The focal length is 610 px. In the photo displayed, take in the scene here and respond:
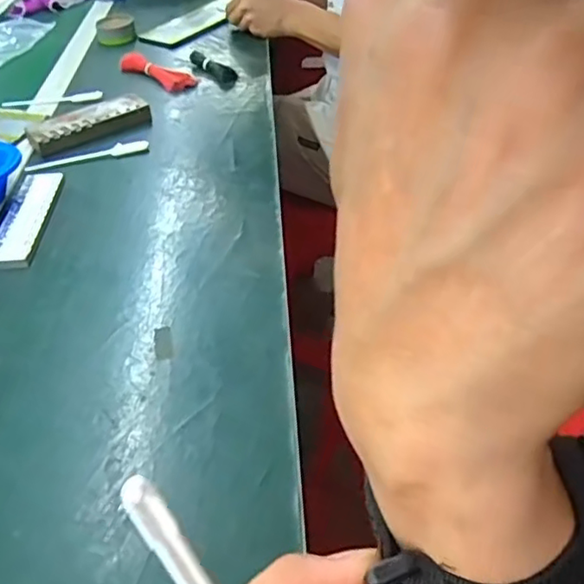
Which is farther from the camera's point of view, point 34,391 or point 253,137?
point 253,137

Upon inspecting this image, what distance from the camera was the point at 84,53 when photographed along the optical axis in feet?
2.980

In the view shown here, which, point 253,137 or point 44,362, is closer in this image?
point 44,362

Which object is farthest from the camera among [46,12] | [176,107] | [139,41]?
[46,12]

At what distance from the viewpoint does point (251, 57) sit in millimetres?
892

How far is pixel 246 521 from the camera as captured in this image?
1.201 feet

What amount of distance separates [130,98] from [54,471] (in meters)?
0.503

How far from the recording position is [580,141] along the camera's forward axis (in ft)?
0.314

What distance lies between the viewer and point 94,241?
0.581 m

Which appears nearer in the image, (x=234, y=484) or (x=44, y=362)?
(x=234, y=484)

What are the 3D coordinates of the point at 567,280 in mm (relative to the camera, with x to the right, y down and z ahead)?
(47, -2, 106)

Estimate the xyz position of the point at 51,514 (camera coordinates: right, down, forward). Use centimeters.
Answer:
(-14.9, 13.8, 37.8)

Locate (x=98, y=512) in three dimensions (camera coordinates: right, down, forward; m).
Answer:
(-0.120, 0.137, 0.379)

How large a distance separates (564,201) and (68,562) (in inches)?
14.04

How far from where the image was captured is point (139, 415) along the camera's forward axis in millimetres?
428

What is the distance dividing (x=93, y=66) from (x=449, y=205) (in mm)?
925

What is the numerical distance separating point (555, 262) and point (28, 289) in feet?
1.646

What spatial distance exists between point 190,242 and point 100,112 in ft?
0.883

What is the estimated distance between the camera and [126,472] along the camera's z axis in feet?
1.301

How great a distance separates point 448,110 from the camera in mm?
105

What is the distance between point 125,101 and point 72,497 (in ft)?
1.683

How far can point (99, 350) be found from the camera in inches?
18.66

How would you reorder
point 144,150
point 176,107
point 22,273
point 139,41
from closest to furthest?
point 22,273, point 144,150, point 176,107, point 139,41
